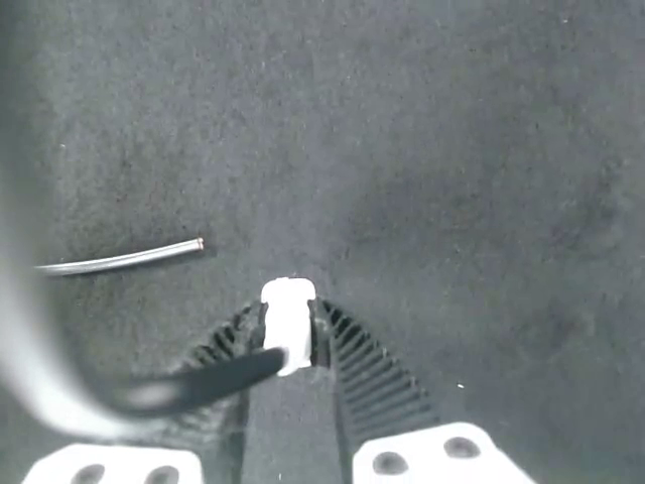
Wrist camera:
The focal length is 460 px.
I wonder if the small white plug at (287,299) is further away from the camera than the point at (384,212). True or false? false
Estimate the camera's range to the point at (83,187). 170 millimetres or so.
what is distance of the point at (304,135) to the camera 173 millimetres, roughly.
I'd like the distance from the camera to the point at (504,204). That's 179 millimetres.
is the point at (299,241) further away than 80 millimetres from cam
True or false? true
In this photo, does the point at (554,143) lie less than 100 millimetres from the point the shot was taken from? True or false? false
